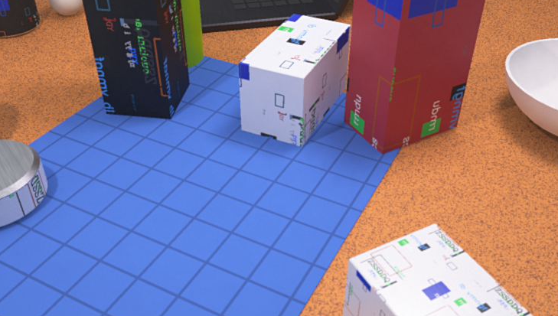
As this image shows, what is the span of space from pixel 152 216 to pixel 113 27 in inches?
7.28

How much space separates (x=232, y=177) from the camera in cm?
51.5

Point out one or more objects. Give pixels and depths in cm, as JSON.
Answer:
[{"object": "box", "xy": [294, 78], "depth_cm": 50.9}]

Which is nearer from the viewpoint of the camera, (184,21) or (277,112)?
(277,112)

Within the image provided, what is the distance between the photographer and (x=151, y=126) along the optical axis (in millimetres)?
578

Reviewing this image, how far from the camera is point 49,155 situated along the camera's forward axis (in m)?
0.54

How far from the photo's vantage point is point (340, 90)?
0.62 m

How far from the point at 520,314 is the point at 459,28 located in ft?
0.91

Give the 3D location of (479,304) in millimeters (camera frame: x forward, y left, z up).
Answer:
(311, -108, -79)

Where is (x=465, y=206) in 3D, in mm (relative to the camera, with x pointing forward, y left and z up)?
(486, -157, -41)

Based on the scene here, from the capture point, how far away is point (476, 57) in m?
0.70

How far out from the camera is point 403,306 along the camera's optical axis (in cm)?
31.0

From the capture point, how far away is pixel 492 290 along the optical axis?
0.32 metres

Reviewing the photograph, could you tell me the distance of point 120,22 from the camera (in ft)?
1.74

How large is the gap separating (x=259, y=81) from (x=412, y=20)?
5.82 inches

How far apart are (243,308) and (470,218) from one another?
0.20 metres

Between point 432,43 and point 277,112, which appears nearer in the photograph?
point 432,43
